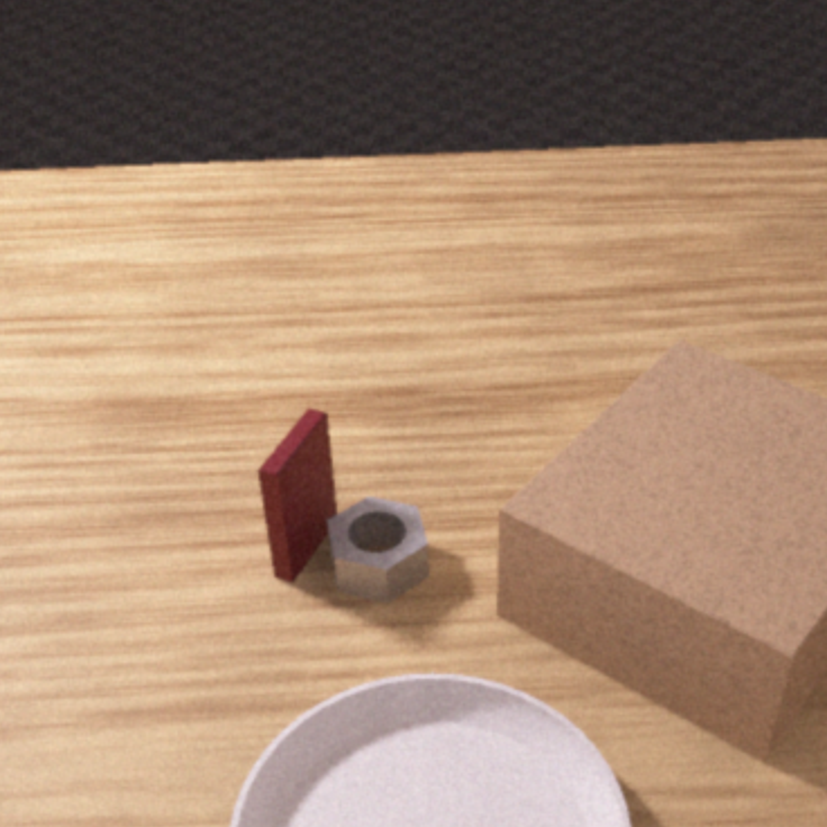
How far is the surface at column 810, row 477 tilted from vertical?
90 degrees.
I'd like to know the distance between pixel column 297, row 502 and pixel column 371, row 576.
1.7 inches.
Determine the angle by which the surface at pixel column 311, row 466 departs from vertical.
0 degrees.
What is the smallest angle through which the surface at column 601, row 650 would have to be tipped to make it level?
90 degrees.
